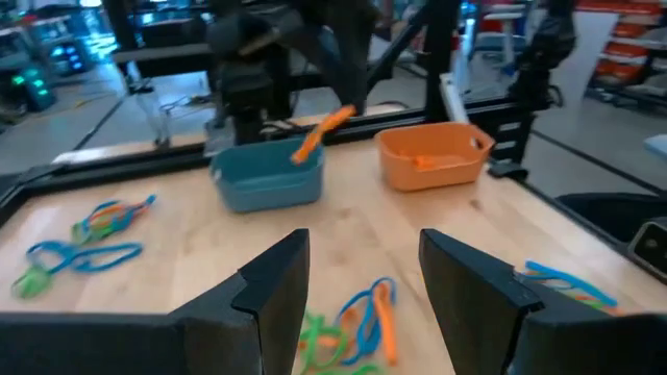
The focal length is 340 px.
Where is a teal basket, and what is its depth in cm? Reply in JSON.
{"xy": [261, 170], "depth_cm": 52.1}
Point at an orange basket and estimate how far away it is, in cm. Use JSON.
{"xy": [434, 154], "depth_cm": 55.1}
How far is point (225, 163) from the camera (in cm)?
49.7
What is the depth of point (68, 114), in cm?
368.4
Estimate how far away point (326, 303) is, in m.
0.33
